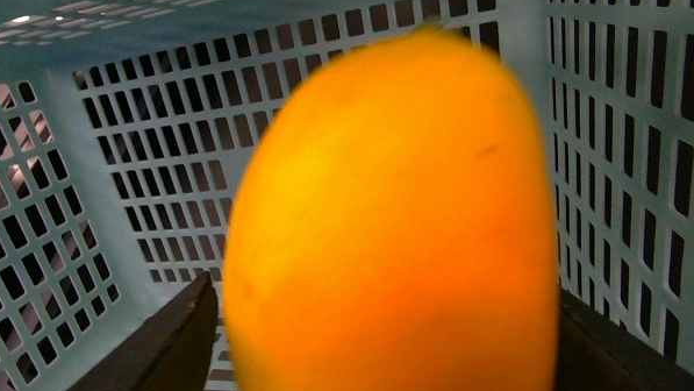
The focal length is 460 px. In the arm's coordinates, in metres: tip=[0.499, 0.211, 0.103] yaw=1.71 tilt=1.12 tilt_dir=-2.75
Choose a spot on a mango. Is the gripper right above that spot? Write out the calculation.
Mango: at (392, 244)
Where the gripper would land: (358, 282)
Error right in the picture ≈ 0.018 m
Error up in the picture ≈ -0.004 m
Picture right, in the arm's axes = (cos(yaw), sin(yaw)) = (cos(1.71), sin(1.71)) = (-0.139, 0.990)
Picture up, in the arm's axes = (-sin(yaw), cos(yaw)) = (-0.990, -0.139)
Move = error right × picture right + error up × picture up = 0.018 × (-0.139, 0.990) + (-0.004) × (-0.990, -0.139) = (0.001, 0.018) m
Goal = tip + move = (0.499, 0.211) + (0.001, 0.018) = (0.500, 0.229) m
Length of the move = √(0.001² + 0.018²) = 0.018 m
Lined up (within 0.02 m)? 0.018 < 0.02, so yes
